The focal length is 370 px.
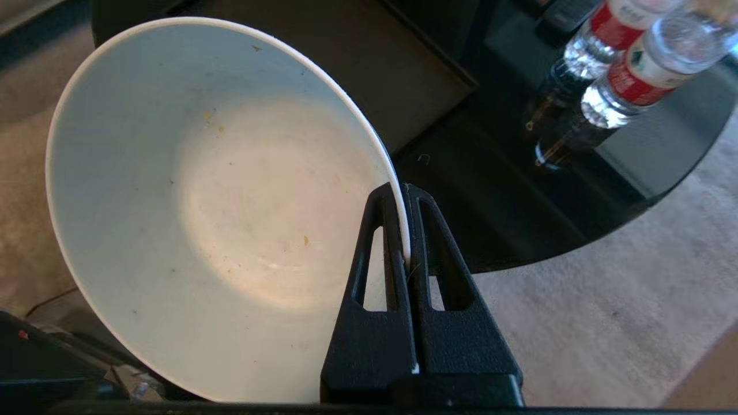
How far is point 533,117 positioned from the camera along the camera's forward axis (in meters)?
0.461

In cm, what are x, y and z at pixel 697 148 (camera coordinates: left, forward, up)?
(-40.0, 44.7, 7.4)

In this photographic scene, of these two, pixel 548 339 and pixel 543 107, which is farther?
pixel 548 339

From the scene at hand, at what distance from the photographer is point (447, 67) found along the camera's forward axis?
1.571 feet

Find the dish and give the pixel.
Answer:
(218, 219)

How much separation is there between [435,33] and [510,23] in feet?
0.344

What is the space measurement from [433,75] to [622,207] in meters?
0.276

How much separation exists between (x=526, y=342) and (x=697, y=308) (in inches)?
16.00

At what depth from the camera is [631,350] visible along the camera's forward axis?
801 millimetres

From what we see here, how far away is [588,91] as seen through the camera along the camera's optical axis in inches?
17.50

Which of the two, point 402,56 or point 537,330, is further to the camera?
point 537,330

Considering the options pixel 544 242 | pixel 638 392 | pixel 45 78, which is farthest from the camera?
pixel 45 78

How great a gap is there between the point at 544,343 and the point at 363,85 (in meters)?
0.683

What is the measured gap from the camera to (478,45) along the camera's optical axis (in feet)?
1.616

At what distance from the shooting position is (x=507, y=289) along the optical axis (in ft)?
2.731

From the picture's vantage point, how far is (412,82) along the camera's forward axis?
0.472 m

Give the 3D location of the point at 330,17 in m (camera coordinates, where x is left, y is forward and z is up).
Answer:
(0.055, 0.504, 0.263)

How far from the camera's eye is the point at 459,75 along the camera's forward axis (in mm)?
472
